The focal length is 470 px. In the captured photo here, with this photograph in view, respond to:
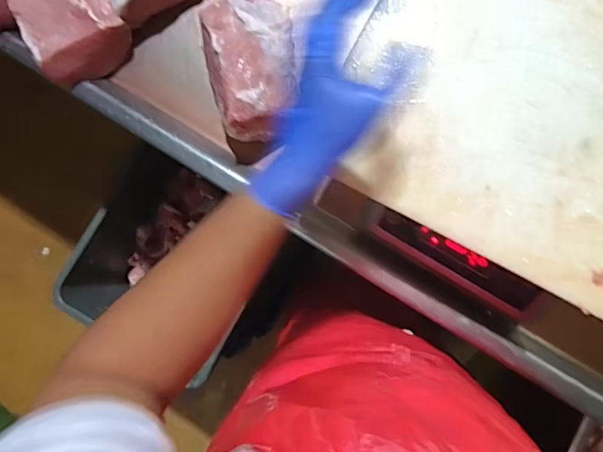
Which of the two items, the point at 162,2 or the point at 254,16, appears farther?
the point at 162,2

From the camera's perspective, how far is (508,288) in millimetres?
507

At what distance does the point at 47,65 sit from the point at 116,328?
40.2cm

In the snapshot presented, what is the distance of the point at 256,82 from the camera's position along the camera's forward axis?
535 mm

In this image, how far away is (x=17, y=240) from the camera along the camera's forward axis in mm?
1605

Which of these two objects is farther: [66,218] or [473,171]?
[66,218]

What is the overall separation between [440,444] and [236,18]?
47.4 centimetres

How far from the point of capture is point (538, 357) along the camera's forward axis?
525mm

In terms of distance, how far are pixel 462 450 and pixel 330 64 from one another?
26.9 centimetres

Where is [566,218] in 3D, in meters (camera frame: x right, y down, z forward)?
(0.243, -0.009, 0.414)

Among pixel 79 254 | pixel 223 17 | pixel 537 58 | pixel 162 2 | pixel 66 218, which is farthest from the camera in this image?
pixel 66 218

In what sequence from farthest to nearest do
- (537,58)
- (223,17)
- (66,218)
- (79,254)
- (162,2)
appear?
(66,218) > (79,254) > (162,2) > (223,17) > (537,58)

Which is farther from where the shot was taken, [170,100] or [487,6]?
[170,100]

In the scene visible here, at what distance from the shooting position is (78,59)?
0.596m

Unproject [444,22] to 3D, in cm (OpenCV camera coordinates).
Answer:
(14.2, -20.2, 43.4)

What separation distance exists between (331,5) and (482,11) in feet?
0.583

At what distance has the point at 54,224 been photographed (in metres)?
1.646

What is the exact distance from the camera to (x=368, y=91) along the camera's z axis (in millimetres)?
345

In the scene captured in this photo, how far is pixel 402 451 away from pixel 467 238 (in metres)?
0.237

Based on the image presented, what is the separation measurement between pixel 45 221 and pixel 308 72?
1.522 meters

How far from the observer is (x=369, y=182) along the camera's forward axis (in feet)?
1.459

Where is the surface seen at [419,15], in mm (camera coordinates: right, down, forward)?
(118, -211, 441)

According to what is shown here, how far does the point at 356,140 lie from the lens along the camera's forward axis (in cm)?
35.8
